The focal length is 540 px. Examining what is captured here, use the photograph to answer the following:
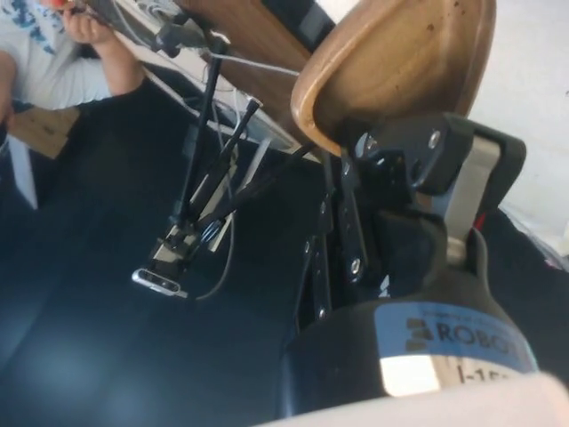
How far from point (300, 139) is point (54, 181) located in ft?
6.668

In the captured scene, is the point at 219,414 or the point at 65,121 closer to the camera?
the point at 219,414

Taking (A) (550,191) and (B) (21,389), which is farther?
(B) (21,389)

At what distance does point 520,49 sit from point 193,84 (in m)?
1.113

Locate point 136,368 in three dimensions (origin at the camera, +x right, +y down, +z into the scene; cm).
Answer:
(-50.9, 49.3, 184.2)

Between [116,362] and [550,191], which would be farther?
[116,362]

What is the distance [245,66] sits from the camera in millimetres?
1011

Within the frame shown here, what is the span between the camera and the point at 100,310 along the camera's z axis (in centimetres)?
211.7

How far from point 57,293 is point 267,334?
4.093 feet

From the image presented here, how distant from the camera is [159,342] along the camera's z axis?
72.00 inches

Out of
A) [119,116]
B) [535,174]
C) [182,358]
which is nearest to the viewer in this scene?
[535,174]

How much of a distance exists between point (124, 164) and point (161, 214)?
1.611 feet

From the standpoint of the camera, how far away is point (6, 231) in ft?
9.632

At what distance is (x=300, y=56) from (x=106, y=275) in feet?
5.395

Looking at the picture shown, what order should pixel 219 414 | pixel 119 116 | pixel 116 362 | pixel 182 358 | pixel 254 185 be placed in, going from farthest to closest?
pixel 119 116 > pixel 116 362 > pixel 182 358 > pixel 219 414 > pixel 254 185

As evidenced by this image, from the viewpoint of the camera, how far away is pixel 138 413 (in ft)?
5.713

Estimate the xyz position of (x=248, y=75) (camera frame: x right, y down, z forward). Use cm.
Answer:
(-7.4, -28.6, 104.6)

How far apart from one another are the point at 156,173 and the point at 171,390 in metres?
0.990

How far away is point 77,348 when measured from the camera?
2.096 metres

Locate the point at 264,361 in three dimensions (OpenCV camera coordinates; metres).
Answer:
(-0.063, 0.388, 1.519)

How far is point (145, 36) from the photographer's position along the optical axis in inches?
47.86

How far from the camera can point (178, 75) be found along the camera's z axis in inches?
57.22

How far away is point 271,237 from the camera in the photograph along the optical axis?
161.2 centimetres
